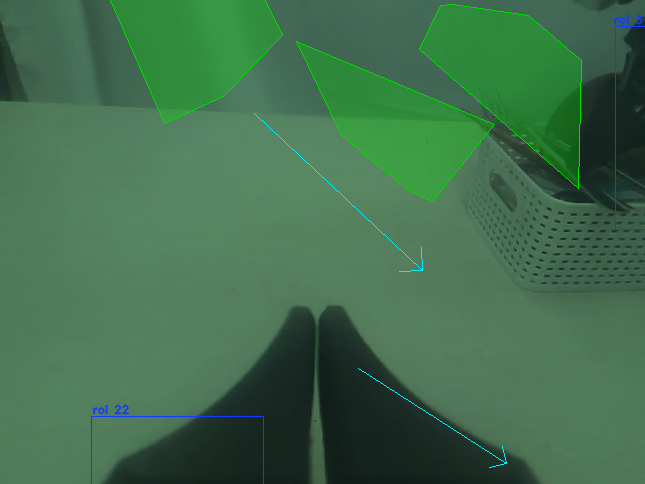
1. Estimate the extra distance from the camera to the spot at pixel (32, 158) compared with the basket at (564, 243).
153 millimetres
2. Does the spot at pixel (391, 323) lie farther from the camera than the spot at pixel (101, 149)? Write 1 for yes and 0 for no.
0
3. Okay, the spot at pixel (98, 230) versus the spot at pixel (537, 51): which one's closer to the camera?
The spot at pixel (98, 230)
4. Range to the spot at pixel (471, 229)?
482 millimetres
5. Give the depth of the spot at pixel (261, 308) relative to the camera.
373 millimetres
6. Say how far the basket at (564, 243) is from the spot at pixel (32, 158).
516 millimetres
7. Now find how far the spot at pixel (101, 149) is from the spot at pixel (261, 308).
306 millimetres
